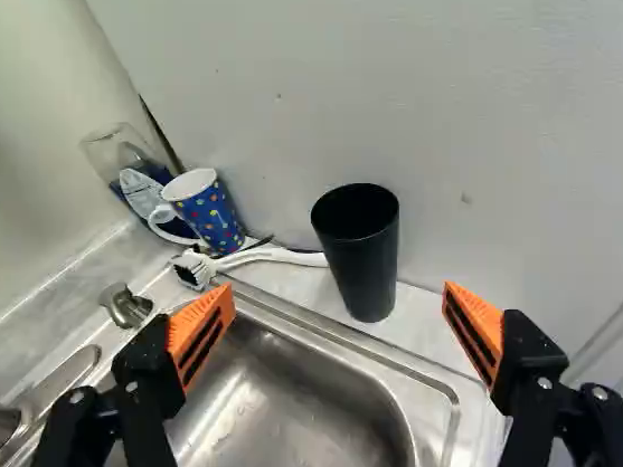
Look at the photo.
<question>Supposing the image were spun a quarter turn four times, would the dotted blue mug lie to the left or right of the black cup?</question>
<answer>left</answer>
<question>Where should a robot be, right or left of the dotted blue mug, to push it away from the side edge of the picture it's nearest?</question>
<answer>left</answer>
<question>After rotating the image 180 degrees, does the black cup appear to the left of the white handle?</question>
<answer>yes</answer>
